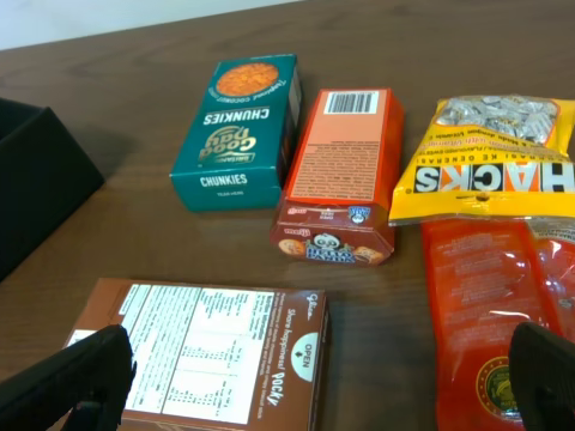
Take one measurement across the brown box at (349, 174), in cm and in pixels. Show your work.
Physical span ≈ 7.0 cm
Edges: (292, 170), (396, 178)
Apparent span = √((396 - 292)² + (178 - 170)²) = 104 px
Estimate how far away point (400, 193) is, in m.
0.247
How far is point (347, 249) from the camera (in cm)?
24.5
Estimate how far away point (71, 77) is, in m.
0.494
